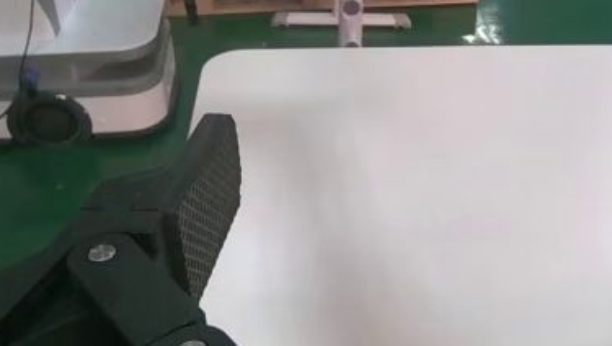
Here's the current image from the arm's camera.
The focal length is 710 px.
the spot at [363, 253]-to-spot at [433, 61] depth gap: 228 millimeters
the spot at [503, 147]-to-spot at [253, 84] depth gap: 137 millimeters
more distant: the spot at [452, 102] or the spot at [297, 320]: The spot at [452, 102]
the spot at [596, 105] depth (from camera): 749 millimeters
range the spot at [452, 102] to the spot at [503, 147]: 96 millimeters
